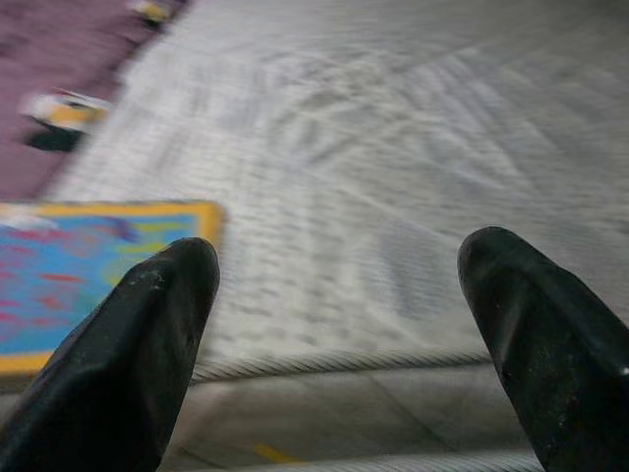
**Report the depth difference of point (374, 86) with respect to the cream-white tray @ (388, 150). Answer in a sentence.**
The camera can't see the cream-white tray from here.

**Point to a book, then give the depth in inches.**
(60, 274), 10.7 inches

